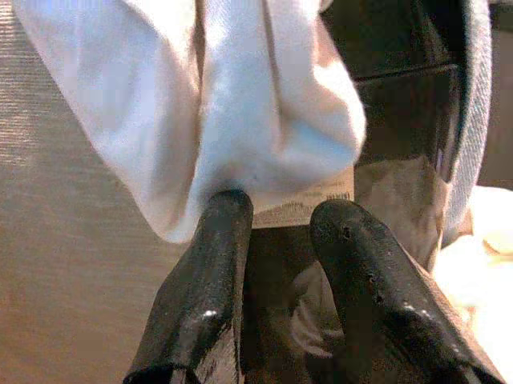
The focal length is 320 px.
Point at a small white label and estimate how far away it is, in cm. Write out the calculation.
Position in the image: (294, 212)
Endpoints: (265, 227), (353, 183)
Size in pixels = sqrt((353 - 265)^2 + (227 - 183)^2) = 98 px
Actual size: about 4.0 cm
Distance = focal length * actual size / size in pixels = 320 * 4.0 / 98 = 13.1 cm
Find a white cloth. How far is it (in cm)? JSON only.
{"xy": [200, 98], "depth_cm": 8.9}
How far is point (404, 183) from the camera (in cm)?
12.8
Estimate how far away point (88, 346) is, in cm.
21.3
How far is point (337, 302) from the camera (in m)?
0.09
